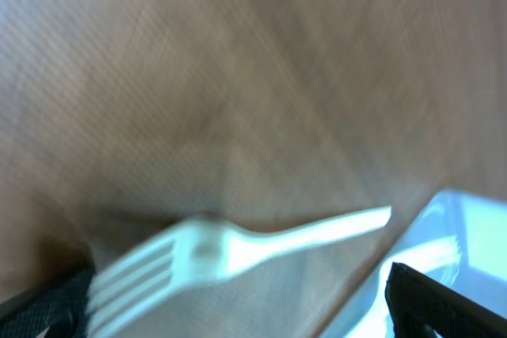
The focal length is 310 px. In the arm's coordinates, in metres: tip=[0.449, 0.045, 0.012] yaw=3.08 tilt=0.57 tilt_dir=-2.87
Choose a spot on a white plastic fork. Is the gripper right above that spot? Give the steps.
White plastic fork: at (205, 250)
Going straight down, the gripper lands at: (200, 238)
Gap right in the image: about 0.001 m
Gap up in the image: about -0.006 m
Image right, in the arm's axes = (cos(yaw), sin(yaw)) = (cos(3.08), sin(3.08)) = (-0.998, 0.062)
Image up, in the arm's axes = (-sin(yaw), cos(yaw)) = (-0.062, -0.998)
Move = gap right * image right + gap up * image up = 0.001 * (-0.998, 0.062) + (-0.006) * (-0.062, -0.998) = (-0.001, 0.006) m
Goal = tip + move = (0.449, 0.045) + (-0.001, 0.006) = (0.448, 0.051) m
Distance to move = sqrt((-0.001)^2 + 0.006^2) = 0.006 m
Lined up (within 0.02 m)? 0.006 < 0.02, so yes
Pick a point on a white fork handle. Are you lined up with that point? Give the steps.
White fork handle: at (333, 229)
Going straight down, the gripper lands at: (200, 238)
Gap right in the image: about 0.076 m
Gap up in the image: about -0.016 m (measured parallel to the ground, though from here the point appears above the landing spot)
Image right, in the arm's axes = (cos(yaw), sin(yaw)) = (cos(3.08), sin(3.08)) = (-0.998, 0.062)
Image up, in the arm's axes = (-sin(yaw), cos(yaw)) = (-0.062, -0.998)
Move = gap right * image right + gap up * image up = 0.076 * (-0.998, 0.062) + (-0.016) * (-0.062, -0.998) = (-0.075, 0.021) m
Goal = tip + move = (0.449, 0.045) + (-0.075, 0.021) = (0.374, 0.066) m
Distance to move = sqrt((-0.075)^2 + 0.021^2) = 0.078 m
Lined up (within 0.02 m)? 0.078 >= 0.02, so no
